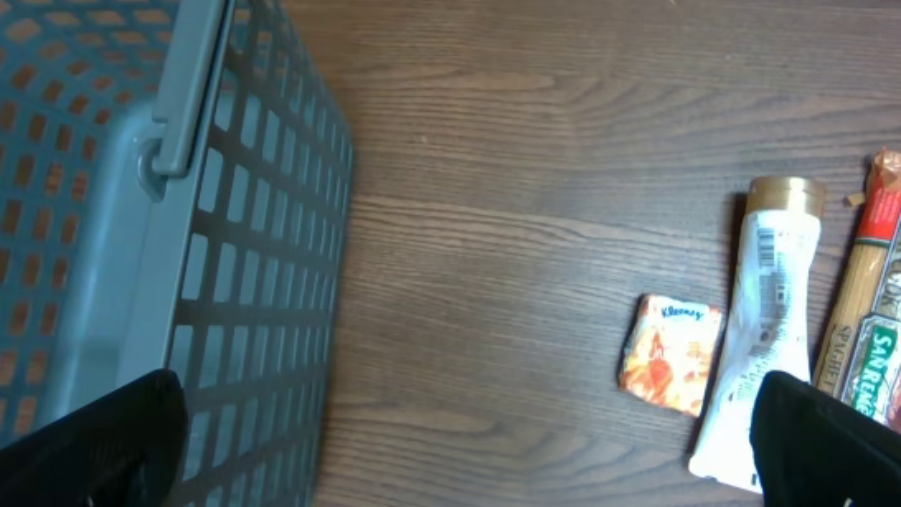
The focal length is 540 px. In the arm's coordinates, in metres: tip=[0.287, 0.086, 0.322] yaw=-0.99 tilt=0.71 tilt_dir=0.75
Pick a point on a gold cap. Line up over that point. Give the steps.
Gold cap: pixel (794, 194)
Where the gripper would land: (517, 358)
Offset right in the picture ≈ 0.191 m
Offset up in the picture ≈ 0.110 m
Picture right, in the arm's axes = (cos(yaw), sin(yaw)) = (cos(-0.99), sin(-0.99)) = (0.549, -0.836)
Picture up, in the arm's axes = (-sin(yaw), cos(yaw)) = (0.836, 0.549)
Move = offset right * picture right + offset up * picture up = 0.191 * (0.549, -0.836) + 0.110 * (0.836, 0.549) = (0.197, -0.099) m
New position = tip + move = (0.287, 0.086) + (0.197, -0.099) = (0.484, -0.013) m
Length of the move = sqrt(0.197^2 + (-0.099)^2) = 0.220 m
Lined up to begin with (within 0.02 m)? 0.220 >= 0.02, so no
